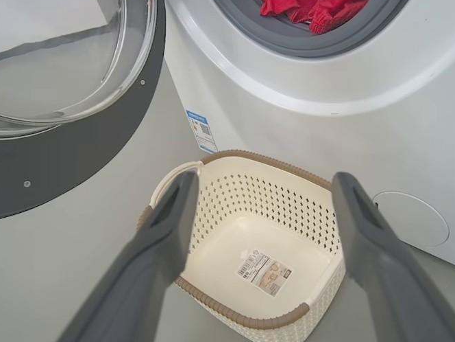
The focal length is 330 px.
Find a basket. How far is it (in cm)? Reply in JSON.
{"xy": [264, 270], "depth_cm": 51.1}
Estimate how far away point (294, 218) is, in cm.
54.4
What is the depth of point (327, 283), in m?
0.349
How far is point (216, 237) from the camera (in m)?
0.583
